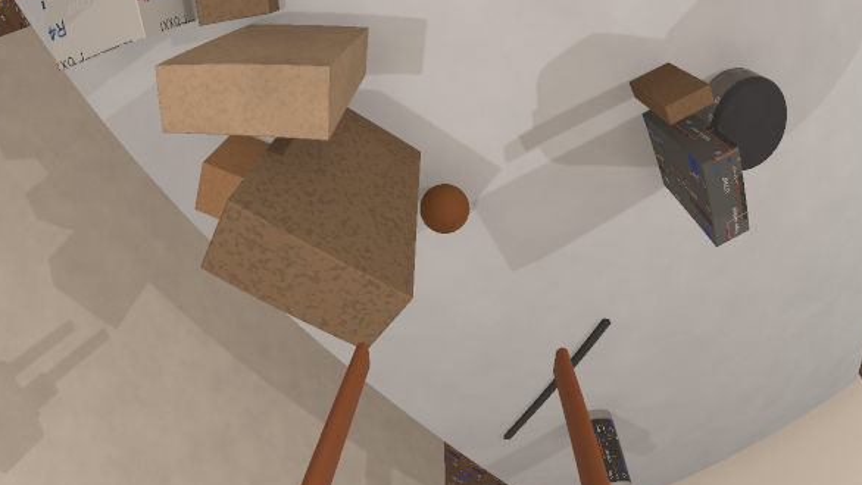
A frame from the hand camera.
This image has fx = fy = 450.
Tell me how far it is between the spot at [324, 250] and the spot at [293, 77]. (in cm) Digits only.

8.0

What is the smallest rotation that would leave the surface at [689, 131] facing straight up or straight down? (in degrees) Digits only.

90

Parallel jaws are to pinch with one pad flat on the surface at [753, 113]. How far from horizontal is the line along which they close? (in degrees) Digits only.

90

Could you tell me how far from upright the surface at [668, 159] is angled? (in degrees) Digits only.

0

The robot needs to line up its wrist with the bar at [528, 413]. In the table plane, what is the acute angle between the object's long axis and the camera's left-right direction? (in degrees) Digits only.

70

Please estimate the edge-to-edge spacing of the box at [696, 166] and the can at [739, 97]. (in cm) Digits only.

1.2

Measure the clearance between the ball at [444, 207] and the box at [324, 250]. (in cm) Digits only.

1.9

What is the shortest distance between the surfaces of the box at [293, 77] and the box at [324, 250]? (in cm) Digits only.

1.3

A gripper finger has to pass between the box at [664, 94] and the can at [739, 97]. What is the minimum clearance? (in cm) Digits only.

3.0

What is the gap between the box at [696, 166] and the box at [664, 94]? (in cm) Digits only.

1.6

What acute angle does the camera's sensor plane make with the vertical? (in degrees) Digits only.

55

